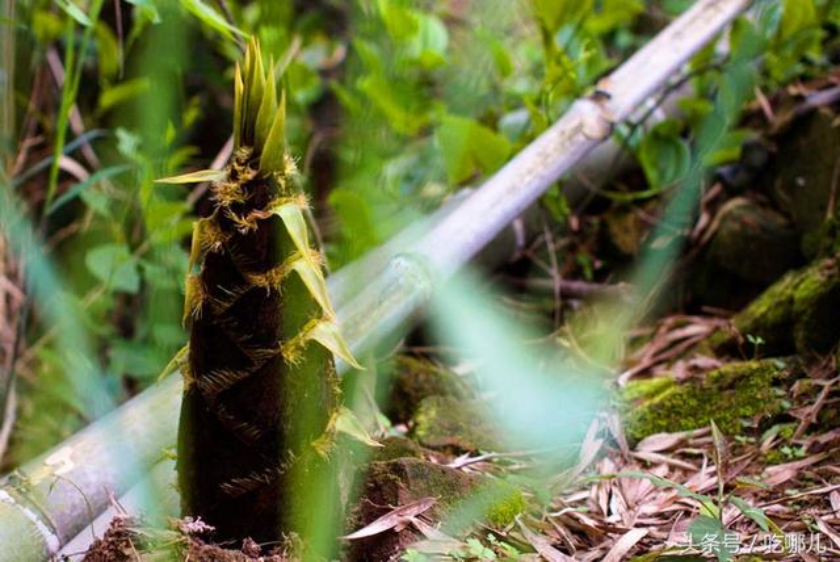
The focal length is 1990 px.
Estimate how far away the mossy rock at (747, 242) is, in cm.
164.4
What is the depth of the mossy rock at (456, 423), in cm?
139.5
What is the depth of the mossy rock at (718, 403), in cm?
139.5
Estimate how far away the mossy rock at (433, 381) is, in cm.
150.6
